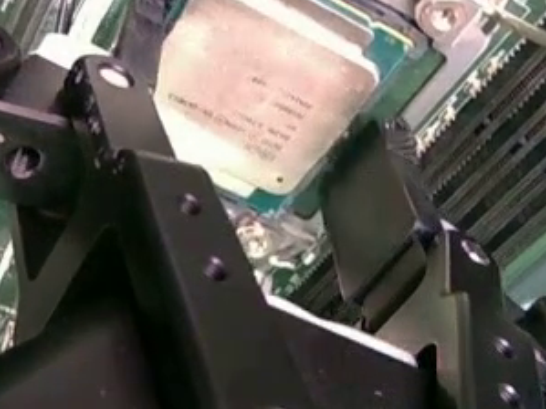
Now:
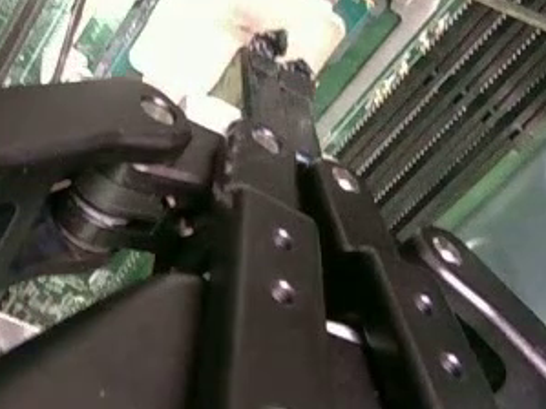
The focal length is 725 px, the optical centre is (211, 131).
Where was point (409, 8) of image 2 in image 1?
[456, 47]
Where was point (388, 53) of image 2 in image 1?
[430, 98]
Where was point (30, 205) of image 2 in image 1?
on the gripper
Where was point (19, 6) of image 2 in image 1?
out of view
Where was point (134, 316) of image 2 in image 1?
on the gripper
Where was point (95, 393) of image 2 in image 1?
on the gripper
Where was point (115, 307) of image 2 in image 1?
on the gripper
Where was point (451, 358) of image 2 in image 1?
on the gripper
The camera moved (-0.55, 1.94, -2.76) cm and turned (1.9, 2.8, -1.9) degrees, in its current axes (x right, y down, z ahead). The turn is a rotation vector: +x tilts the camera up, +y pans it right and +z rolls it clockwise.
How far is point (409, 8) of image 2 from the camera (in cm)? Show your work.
Same point in image 1: (456, 47)
Lens distortion: small
With the camera's turn undone = (456, 47) rotated by (-1.9, -2.8, 1.9) degrees = (419, 80)
Parallax in y = 80 - 8 = 72 px
Pixels from centre = 80 - 131 = -51 px
Depth = (focal length · move down - pixels from centre · move ahead) / parallax = (725 · 1.94 - (-51) · (-2.76)) / 72 = (1406.5 - 140.76) / 72 = 1265.74 / 72 = 17.6 cm
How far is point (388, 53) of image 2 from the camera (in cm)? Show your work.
Same point in image 1: (430, 98)
Lens distortion: small
With the camera's turn undone = (430, 98) rotated by (-1.9, -2.8, 1.9) degrees = (392, 129)
Parallax in y = 129 - 53 = 76 px
Pixels from centre = 129 - 131 = -2 px
Depth = (focal length · move down - pixels from centre · move ahead) / parallax = (725 · 1.94 - (-2) · (-2.76)) / 76 = (1406.5 - 5.52) / 76 = 1400.98 / 76 = 18.4 cm
